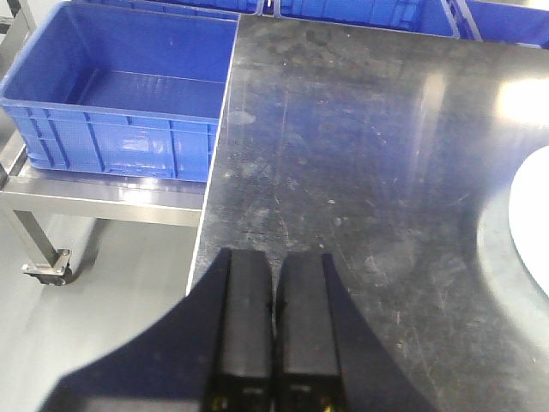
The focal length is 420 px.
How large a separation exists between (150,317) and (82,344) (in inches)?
6.51

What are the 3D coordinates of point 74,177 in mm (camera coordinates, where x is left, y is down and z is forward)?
(365, -20, 815)

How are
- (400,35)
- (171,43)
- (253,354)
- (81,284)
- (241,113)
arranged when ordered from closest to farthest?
(253,354) < (241,113) < (400,35) < (171,43) < (81,284)

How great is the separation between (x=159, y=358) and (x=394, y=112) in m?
0.36

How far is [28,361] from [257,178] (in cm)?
95.4

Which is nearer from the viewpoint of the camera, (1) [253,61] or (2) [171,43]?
(1) [253,61]

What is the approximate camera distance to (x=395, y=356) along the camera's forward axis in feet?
0.83

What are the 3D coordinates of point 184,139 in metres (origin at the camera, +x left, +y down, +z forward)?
(0.143, -0.084, 0.744)

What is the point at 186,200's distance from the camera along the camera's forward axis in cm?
80.2

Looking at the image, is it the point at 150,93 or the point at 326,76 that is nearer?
the point at 326,76

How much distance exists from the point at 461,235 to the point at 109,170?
26.74 inches

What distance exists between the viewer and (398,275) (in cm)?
28.7

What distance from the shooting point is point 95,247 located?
3.975 ft

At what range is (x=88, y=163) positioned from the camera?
80.8 cm

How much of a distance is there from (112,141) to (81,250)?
0.57 metres

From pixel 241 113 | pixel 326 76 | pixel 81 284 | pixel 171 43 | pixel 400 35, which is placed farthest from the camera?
pixel 81 284

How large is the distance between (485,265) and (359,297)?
9.7 centimetres

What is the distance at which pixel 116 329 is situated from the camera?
1.07 metres

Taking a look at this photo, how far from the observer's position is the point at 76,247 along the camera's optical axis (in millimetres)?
1206

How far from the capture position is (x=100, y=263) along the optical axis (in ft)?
3.88

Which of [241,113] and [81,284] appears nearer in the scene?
[241,113]

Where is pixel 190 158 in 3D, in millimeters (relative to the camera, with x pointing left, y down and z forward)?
(140, -54, 787)

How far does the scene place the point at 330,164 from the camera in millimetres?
347
